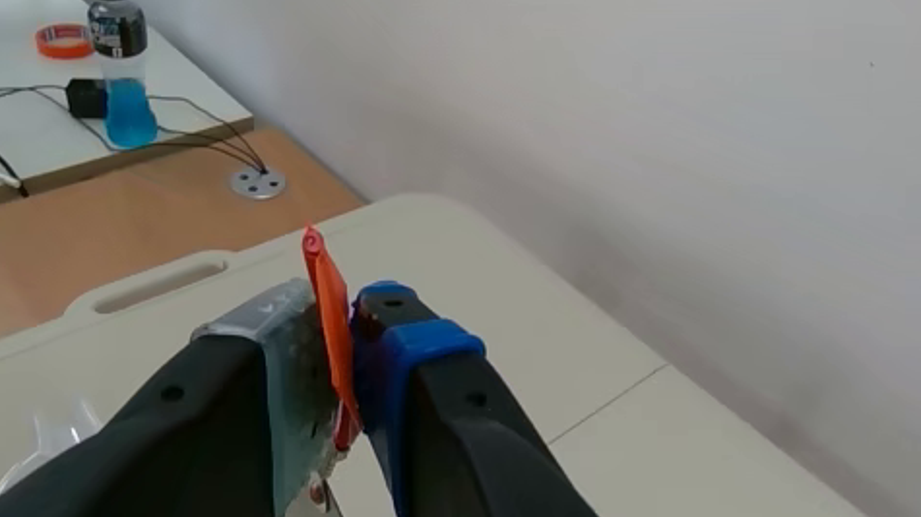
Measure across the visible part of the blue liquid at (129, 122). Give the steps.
True size: about 9.0 cm
Edges: (116, 82), (138, 146)
Size in the image = sqrt((138 - 116)^2 + (146 - 82)^2) = 68 px
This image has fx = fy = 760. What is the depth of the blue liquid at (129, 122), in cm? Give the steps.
Depth = focal length * true size / size in the image = 760 * 9.0 / 68 = 100.6 cm
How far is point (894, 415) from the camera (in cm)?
58.4
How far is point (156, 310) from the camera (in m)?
0.542
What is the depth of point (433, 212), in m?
0.669
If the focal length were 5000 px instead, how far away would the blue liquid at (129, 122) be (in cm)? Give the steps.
Depth = focal length * true size / size in the image = 5000 * 9.0 / 68 = 661.8 cm
